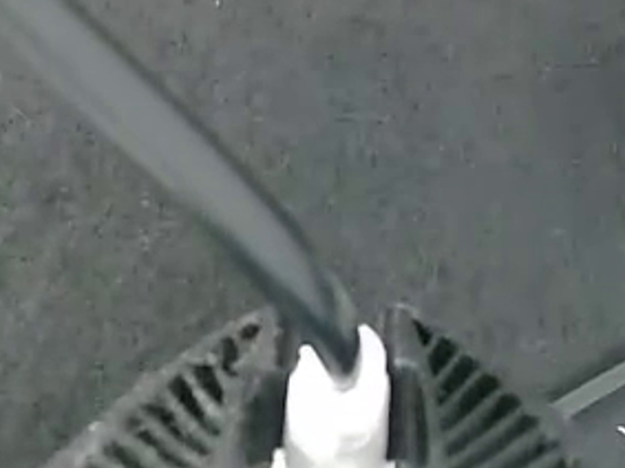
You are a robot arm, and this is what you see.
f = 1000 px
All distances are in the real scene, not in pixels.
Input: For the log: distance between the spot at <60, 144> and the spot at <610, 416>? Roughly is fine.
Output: 14 cm
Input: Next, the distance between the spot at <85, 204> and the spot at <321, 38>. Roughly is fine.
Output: 7 cm
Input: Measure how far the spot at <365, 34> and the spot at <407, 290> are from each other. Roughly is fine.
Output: 6 cm
